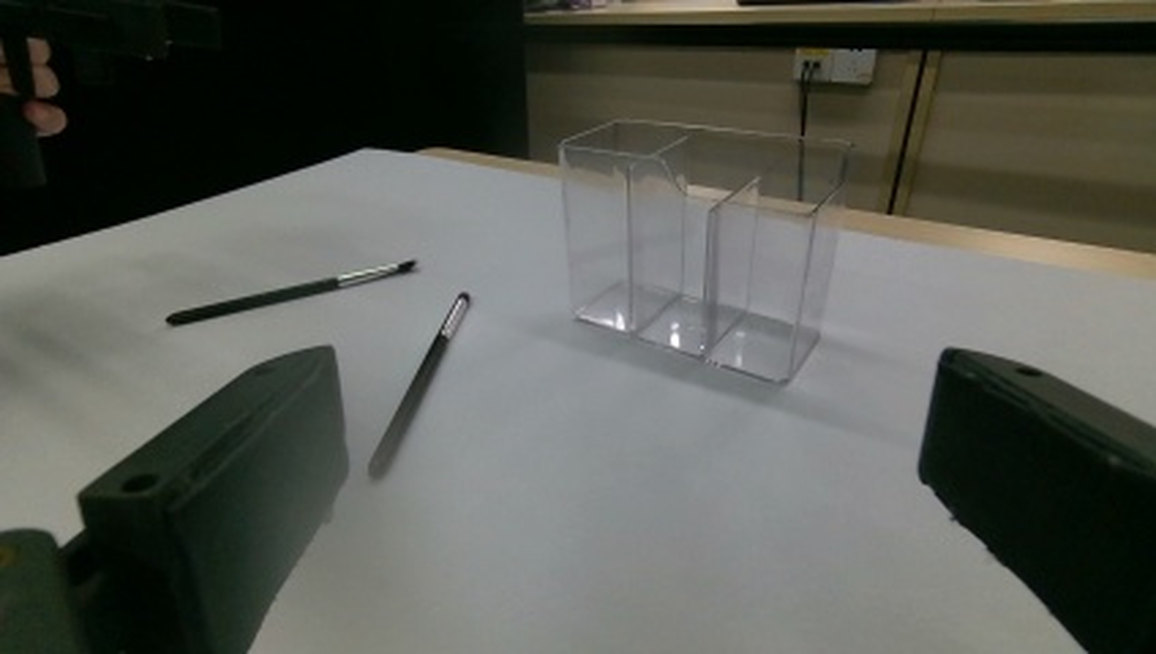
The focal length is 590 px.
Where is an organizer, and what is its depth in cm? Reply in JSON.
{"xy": [704, 205], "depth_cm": 25.8}
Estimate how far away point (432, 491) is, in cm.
23.4
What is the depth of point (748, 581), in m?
0.192
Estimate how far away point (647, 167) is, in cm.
26.5
